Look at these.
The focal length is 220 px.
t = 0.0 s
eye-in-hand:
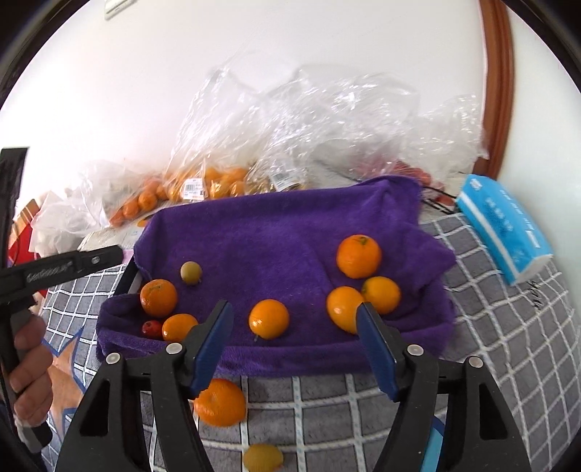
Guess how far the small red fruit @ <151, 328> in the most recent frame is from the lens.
16.8 cm
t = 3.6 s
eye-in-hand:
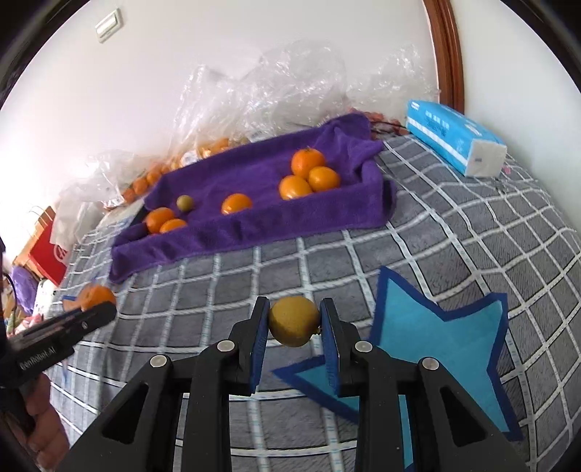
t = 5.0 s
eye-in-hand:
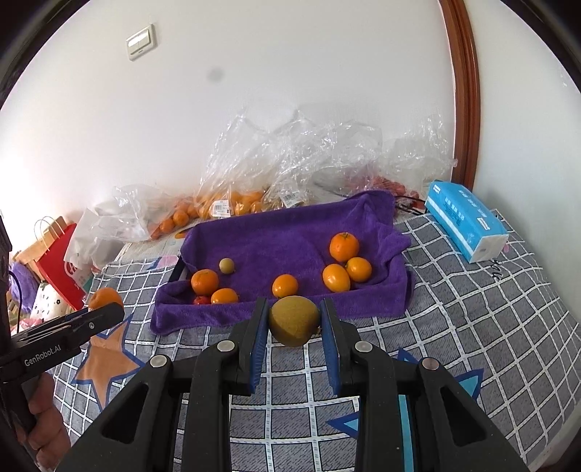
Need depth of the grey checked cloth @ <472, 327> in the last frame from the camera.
19.3 cm
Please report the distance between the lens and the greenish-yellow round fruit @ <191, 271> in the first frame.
22.0 cm
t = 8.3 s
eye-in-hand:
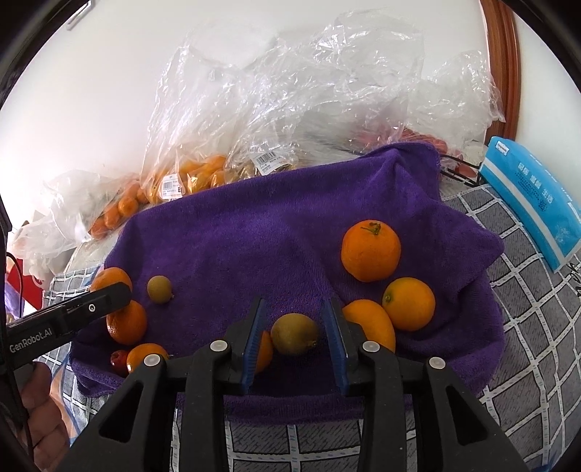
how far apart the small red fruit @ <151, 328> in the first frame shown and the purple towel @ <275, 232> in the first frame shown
17.9 cm
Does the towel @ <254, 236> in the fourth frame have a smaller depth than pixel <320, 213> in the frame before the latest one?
yes
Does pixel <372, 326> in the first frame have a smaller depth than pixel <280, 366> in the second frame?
yes
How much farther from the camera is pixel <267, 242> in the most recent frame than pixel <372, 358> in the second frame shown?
13.1 cm
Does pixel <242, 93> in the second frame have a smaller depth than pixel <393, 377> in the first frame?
no
